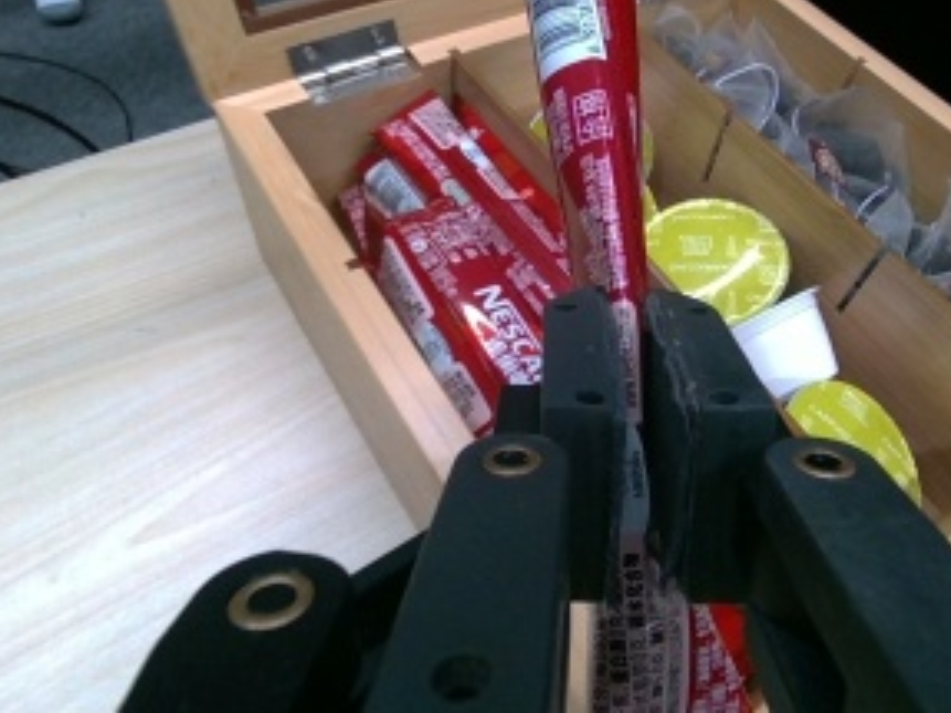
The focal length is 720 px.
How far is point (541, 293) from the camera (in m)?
0.203
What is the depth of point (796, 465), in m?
0.072
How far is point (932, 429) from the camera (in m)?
0.228
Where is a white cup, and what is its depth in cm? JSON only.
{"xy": [783, 339], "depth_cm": 22.0}
